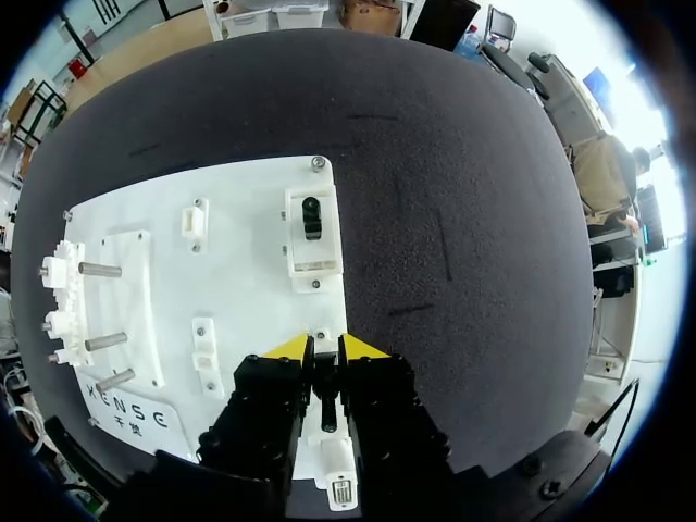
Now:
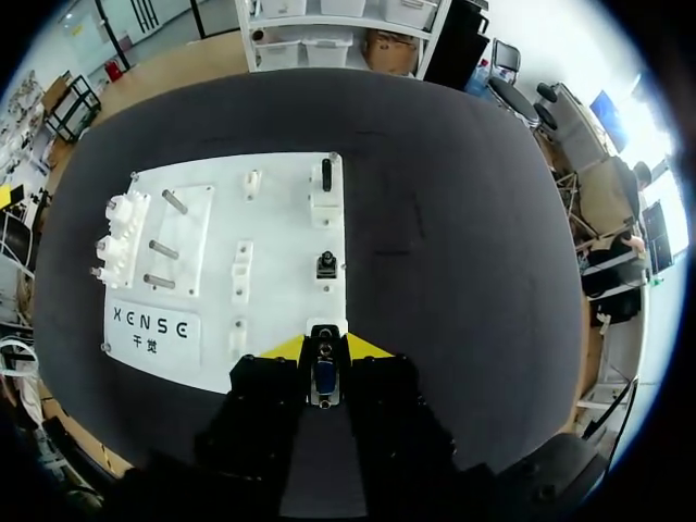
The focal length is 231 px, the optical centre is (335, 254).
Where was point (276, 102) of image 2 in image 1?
[231, 81]
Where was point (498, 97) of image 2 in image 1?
[493, 65]
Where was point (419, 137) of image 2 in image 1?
[436, 124]
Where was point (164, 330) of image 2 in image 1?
[142, 416]
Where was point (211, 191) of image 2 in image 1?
[145, 241]
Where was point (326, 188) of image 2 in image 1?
[312, 238]
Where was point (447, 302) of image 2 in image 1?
[471, 357]
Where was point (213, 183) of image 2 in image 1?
[148, 225]
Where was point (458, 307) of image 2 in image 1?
[482, 358]
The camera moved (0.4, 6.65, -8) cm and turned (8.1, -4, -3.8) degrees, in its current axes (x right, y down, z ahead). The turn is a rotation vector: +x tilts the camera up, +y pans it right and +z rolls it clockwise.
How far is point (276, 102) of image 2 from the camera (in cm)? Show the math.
Same point in image 1: (231, 81)
Lens distortion: too large to triangulate
Depth ≈ 27.4 cm
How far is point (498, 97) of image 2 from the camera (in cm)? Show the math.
Same point in image 1: (493, 65)
Lens distortion: too large to triangulate
Depth ≈ 70.3 cm
